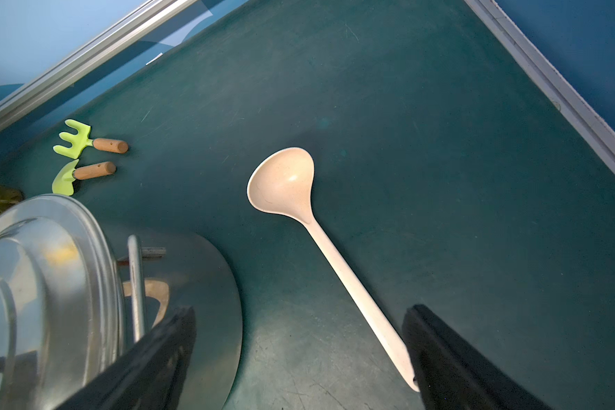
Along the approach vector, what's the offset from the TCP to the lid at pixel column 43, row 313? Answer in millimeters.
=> Around 34mm
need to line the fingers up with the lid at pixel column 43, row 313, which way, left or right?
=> Left
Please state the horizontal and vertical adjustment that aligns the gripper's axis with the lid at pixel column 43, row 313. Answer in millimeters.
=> 156mm to the left, then 40mm down
